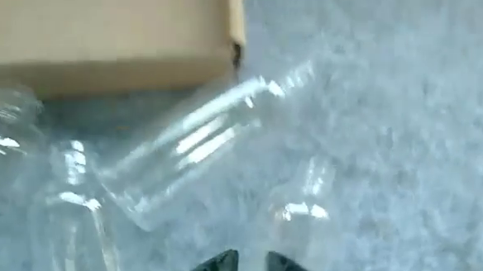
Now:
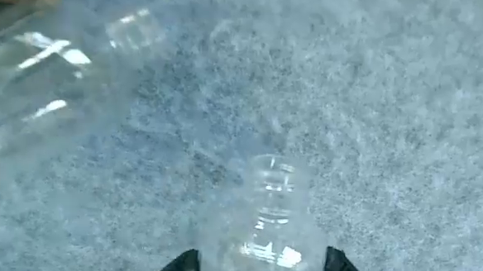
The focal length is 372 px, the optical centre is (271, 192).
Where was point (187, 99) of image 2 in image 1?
[320, 122]
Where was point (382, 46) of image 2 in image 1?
[439, 68]
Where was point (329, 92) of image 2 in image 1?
[413, 102]
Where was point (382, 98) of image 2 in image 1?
[450, 100]
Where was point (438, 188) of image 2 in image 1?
out of view
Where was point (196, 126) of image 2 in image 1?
[329, 139]
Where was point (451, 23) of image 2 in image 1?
[479, 47]
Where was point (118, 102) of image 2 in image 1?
[275, 131]
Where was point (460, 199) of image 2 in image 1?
out of view
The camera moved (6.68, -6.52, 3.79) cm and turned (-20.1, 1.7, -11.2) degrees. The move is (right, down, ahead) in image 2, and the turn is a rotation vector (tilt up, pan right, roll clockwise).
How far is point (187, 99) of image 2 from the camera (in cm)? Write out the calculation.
Match in image 1: (320, 122)
Lens distortion: small
With the camera's turn undone = (320, 122) rotated by (20.1, -1.7, 11.2) degrees = (343, -16)
Shift in x = 343 − 187 = 156 px
Pixels from centre = 343 − 271 = 72 px
Depth = (focal length × move right − pixels from centre × move ahead) ÷ shift = (372 × 6.68 − 72 × 3.79) ÷ 156 = (2484.96 − 272.88) ÷ 156 = 2212.08 ÷ 156 = 14.2 cm
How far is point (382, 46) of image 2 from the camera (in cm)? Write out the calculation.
Match in image 1: (439, 68)
Lens distortion: small
With the camera's turn undone = (439, 68) rotated by (20.1, -1.7, 11.2) degrees = (494, -55)
Shift in x = 494 − 382 = 112 px
Pixels from centre = 494 − 271 = 223 px
Depth = (focal length × move right − pixels from centre × move ahead) ÷ shift = (372 × 6.68 − 223 × 3.79) ÷ 112 = (2484.96 − 845.17) ÷ 112 = 1639.79 ÷ 112 = 14.6 cm
